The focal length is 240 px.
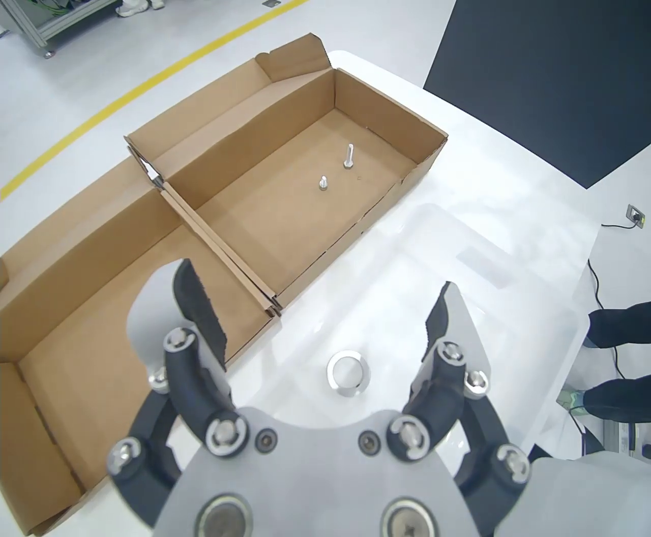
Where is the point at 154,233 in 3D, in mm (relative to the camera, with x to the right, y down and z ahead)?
(-226, -54, 330)

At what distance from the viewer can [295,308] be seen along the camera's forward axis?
31.0 centimetres

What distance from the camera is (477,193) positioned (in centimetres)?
37.2

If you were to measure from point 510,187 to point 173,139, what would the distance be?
24.12 inches

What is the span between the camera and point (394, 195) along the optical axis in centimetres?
32.4

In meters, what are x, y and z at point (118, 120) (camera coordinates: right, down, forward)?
(-1.264, -0.962, 1.447)

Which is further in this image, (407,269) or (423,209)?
(423,209)

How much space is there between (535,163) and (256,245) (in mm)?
482

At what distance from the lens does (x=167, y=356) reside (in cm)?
7.1

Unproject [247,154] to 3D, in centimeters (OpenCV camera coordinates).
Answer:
(-10.5, -17.8, 36.4)

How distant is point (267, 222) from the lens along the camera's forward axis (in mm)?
353

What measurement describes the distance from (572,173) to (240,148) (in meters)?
1.19

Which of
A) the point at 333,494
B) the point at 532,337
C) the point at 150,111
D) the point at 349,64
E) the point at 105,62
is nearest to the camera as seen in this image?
the point at 333,494

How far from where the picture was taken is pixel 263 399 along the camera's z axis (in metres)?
0.28

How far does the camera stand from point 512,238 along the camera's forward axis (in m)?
0.34

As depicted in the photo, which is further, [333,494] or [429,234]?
[429,234]

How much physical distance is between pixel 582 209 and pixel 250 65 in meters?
0.67

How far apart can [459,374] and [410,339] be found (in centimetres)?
23.9

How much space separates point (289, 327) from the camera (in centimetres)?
30.3

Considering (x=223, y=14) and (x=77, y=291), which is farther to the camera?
(x=223, y=14)

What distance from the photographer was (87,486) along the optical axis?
240mm

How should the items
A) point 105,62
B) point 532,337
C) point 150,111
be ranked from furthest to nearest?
point 105,62
point 150,111
point 532,337

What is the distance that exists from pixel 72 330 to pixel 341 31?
251.8 cm
